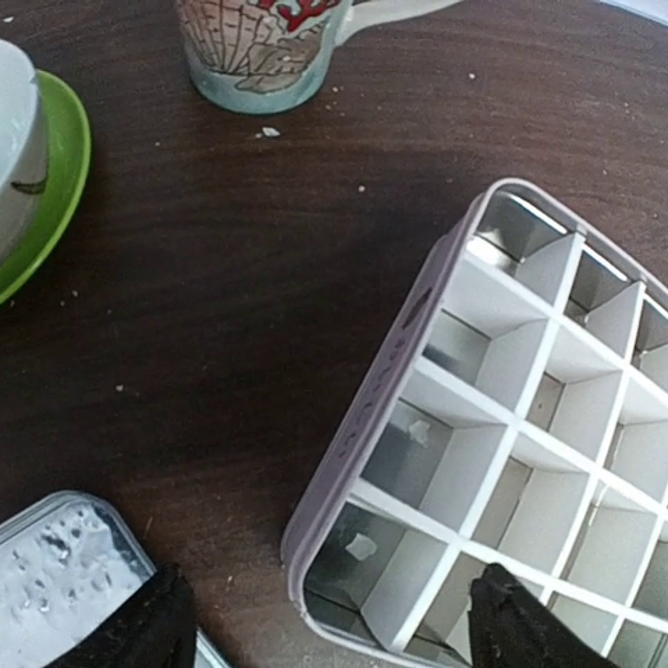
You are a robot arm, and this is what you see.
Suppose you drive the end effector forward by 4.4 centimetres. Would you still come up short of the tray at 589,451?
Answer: yes
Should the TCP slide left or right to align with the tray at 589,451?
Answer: right
